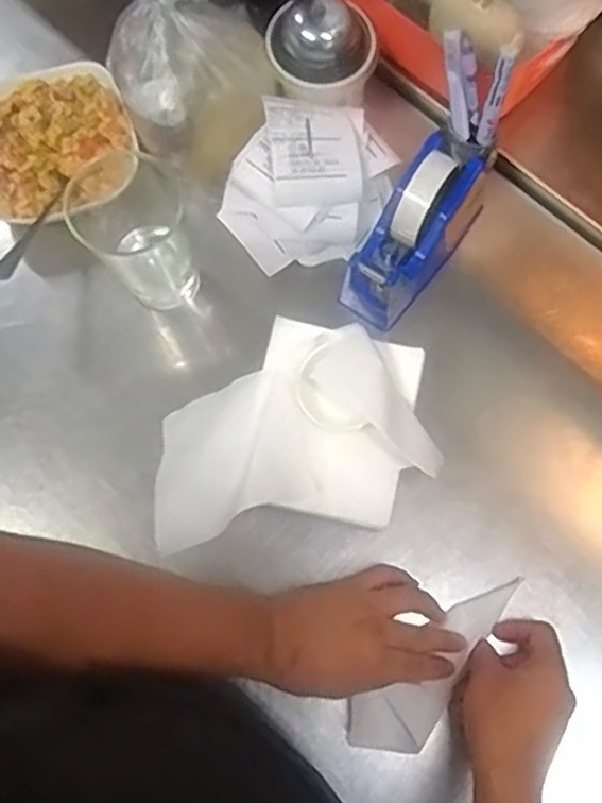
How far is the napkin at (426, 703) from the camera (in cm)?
62.9
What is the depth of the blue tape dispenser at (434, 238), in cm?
69.1
